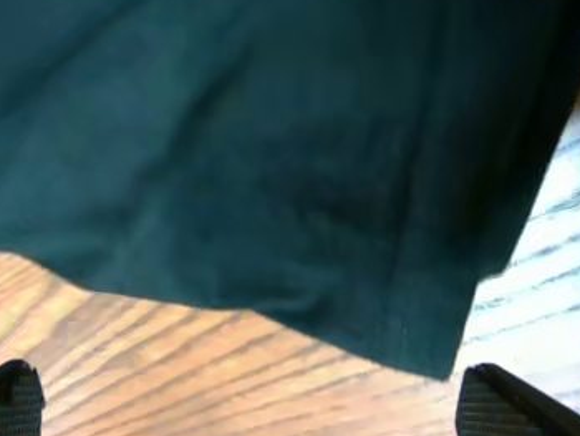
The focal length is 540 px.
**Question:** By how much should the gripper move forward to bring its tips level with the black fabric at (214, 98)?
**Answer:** 43 mm

